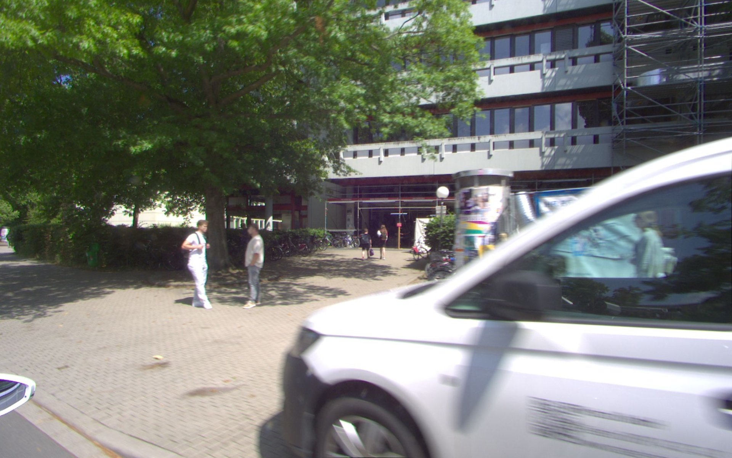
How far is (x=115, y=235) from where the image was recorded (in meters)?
16.1

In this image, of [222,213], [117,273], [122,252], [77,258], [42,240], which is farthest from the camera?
[42,240]

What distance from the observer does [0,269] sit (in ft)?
48.8

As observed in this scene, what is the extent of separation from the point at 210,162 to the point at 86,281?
16.9 feet

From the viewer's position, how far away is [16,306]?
784 cm

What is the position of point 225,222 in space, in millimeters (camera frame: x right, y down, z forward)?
(-4551, -420, 12046)

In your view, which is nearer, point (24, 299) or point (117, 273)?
point (24, 299)

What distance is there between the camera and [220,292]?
31.0 ft

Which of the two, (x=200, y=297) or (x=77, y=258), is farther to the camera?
(x=77, y=258)

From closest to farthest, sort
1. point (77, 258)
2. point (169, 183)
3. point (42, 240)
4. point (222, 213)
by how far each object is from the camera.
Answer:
point (169, 183) < point (222, 213) < point (77, 258) < point (42, 240)

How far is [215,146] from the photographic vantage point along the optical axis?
1036cm

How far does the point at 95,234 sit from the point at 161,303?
36.7 feet

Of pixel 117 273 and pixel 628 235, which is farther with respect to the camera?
pixel 117 273

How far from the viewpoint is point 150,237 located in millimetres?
16583

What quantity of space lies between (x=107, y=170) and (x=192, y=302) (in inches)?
251

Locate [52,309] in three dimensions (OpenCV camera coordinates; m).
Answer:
(-6.25, 1.41, 7.46)

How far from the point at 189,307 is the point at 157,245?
40.2ft

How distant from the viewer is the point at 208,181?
11.0 m

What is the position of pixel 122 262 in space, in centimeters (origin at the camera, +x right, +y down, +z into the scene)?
(-1096, 116, 1681)

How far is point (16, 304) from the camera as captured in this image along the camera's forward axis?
7985 millimetres

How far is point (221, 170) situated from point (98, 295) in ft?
14.2

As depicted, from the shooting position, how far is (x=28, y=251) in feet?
79.8

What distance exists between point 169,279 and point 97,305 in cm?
305
